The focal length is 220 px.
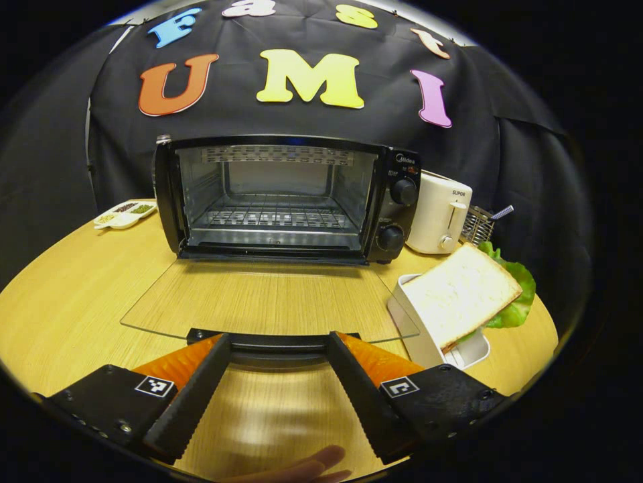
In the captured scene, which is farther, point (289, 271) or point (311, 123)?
point (311, 123)

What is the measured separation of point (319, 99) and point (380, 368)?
2.290 ft

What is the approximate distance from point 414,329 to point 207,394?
0.601 ft

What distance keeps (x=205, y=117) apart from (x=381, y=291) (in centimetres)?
67.6

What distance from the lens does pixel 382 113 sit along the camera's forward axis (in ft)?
1.82

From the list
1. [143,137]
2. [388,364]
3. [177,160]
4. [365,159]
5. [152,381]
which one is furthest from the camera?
[143,137]

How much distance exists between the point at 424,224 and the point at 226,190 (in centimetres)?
38.6

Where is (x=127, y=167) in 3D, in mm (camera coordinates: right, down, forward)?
(-646, -307, 464)

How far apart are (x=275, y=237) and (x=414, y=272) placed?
0.725ft

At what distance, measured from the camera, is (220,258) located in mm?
254

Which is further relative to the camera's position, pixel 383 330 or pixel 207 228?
pixel 207 228

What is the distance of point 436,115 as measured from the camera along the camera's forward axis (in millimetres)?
548

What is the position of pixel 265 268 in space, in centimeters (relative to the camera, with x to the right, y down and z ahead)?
(-7.5, 4.2, 27.8)

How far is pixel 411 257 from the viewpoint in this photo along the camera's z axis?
35.5 centimetres

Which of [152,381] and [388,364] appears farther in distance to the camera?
[388,364]

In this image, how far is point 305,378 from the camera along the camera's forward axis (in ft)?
0.48

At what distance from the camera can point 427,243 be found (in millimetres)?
355

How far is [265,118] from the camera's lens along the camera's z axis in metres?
0.51

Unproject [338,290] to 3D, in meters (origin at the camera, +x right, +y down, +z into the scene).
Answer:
(0.022, 0.068, 0.258)

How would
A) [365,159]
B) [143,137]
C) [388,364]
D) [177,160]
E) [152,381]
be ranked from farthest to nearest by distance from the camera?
[143,137] > [365,159] > [177,160] > [388,364] > [152,381]

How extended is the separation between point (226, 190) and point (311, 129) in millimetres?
345

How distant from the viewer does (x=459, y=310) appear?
0.525ft

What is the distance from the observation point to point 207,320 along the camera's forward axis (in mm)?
183
